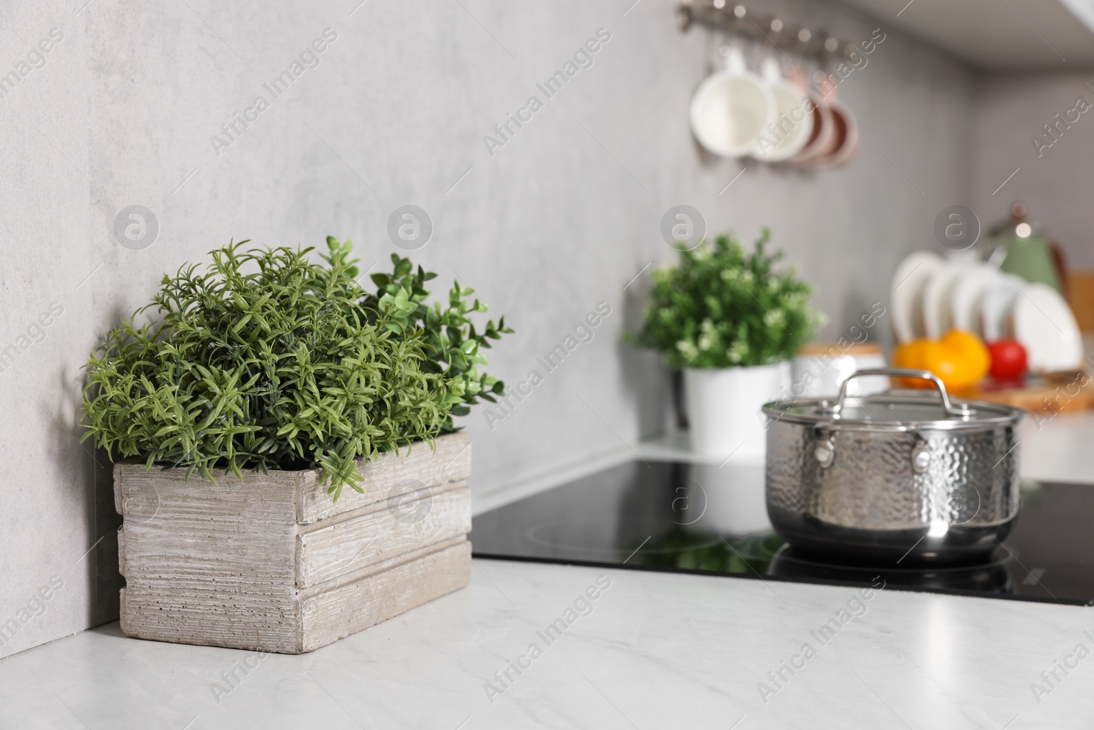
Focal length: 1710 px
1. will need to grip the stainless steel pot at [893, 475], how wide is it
approximately 0.18 m
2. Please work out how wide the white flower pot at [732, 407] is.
approximately 0.12 m
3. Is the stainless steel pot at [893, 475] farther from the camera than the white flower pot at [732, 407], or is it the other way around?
the white flower pot
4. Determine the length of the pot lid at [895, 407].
approximately 0.20 m
